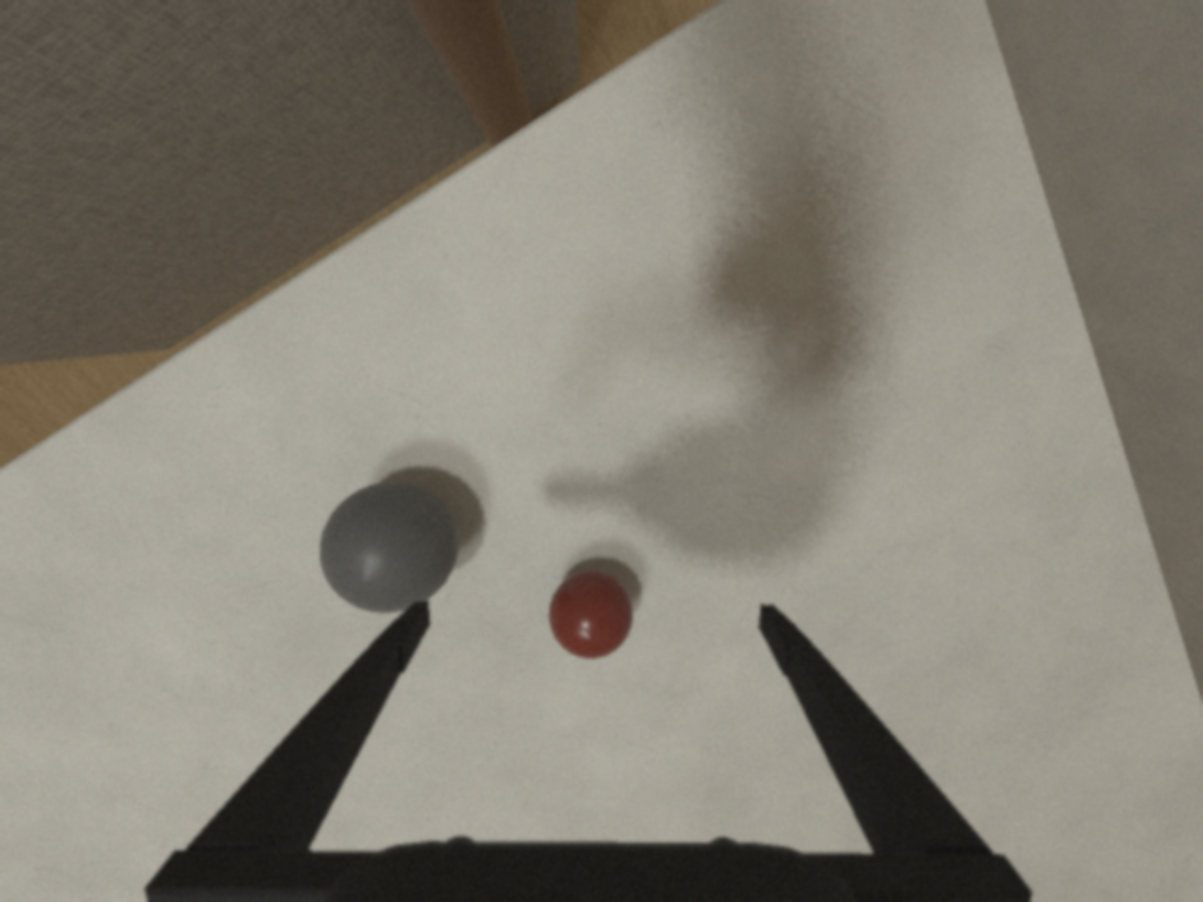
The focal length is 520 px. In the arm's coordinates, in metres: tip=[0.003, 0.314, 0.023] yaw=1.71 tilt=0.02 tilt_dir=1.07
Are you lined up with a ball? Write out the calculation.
Ball: at (591, 615)
Spot straight below the gripper: (592, 485)
Offset right in the picture ≈ 0.000 m
Offset up in the picture ≈ -0.048 m
Picture right, in the arm's axes = (cos(yaw), sin(yaw)) = (cos(1.71), sin(1.71)) = (-0.139, 0.990)
Picture up, in the arm's axes = (-sin(yaw), cos(yaw)) = (-0.990, -0.139)
Move = offset right × picture right + offset up × picture up = 0.000 × (-0.139, 0.990) + (-0.048) × (-0.990, -0.139) = (0.048, 0.007) m
New position = tip + move = (0.003, 0.314) + (0.048, 0.007) = (0.051, 0.321) m
Length of the move = √(0.048² + 0.007²) = 0.049 m
Lined up (within 0.02 m)? 0.049 ≥ 0.02, so no
